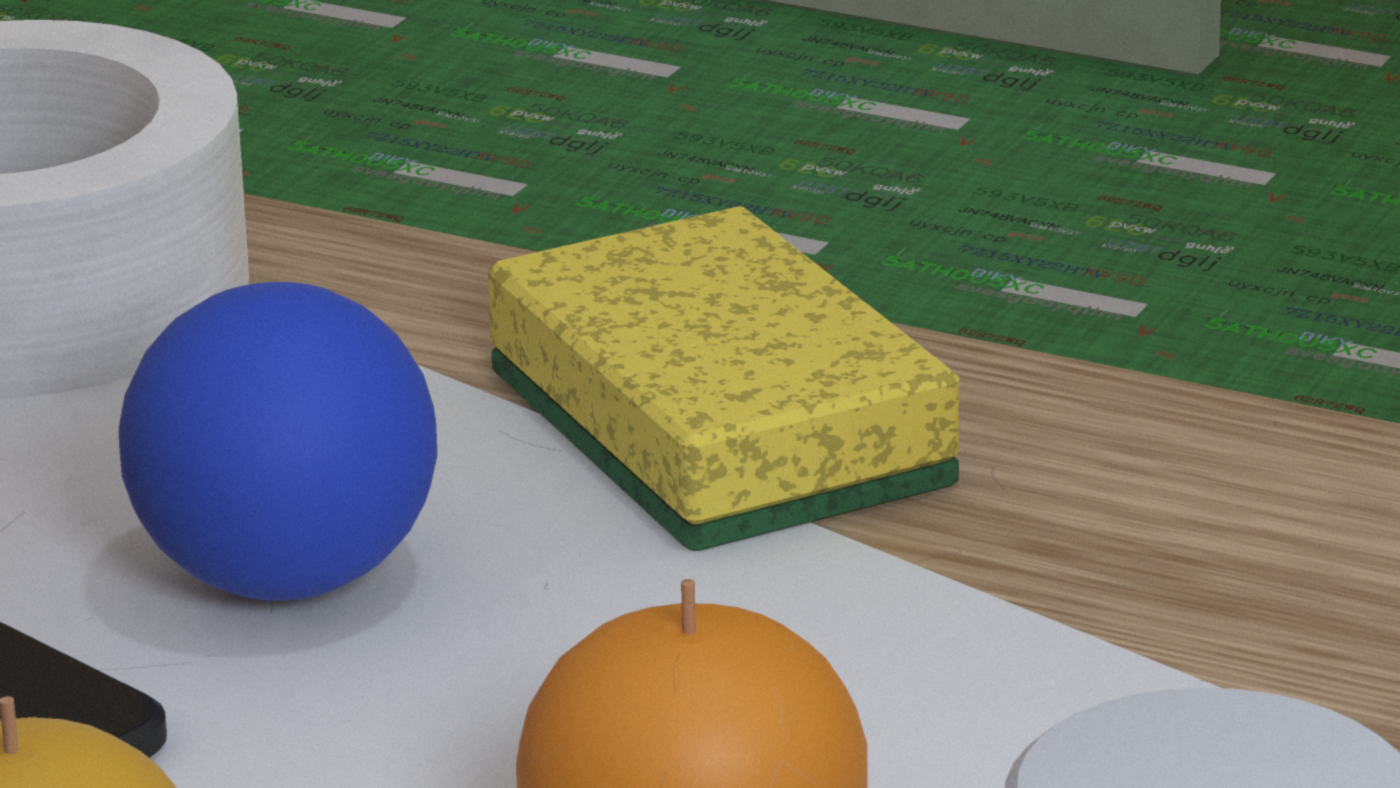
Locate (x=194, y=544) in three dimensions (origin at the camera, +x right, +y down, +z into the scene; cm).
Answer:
(-10.4, 3.1, 101.1)

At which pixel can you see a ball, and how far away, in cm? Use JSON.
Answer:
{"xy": [277, 441], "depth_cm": 99.9}

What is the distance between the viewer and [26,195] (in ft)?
3.648

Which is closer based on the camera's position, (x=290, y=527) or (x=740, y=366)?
(x=290, y=527)

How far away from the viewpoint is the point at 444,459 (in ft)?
3.596

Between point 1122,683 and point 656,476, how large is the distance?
0.120 metres

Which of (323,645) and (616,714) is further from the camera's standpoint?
(323,645)

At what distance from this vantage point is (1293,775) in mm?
724

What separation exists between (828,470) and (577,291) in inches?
3.26

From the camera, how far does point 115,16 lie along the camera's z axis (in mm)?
2982

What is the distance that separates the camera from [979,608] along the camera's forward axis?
103.0cm

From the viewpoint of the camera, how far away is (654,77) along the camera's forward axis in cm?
288.0

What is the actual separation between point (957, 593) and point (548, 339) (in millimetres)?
121

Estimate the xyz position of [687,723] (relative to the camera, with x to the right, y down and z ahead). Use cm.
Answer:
(-0.2, 5.9, 88.3)

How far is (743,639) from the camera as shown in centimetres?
89.9

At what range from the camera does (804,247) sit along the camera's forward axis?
8.736 ft

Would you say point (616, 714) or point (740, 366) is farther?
point (740, 366)

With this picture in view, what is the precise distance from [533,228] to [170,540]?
5.514ft
